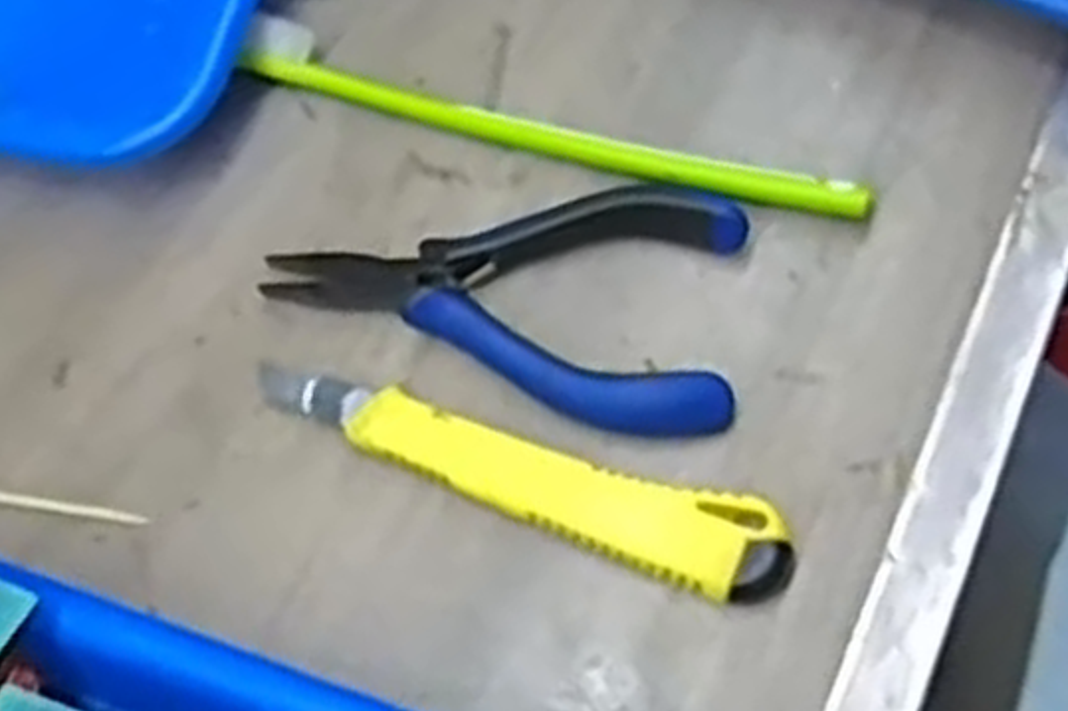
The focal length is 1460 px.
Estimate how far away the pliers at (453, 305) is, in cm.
37.7
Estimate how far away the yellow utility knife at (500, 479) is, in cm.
35.7
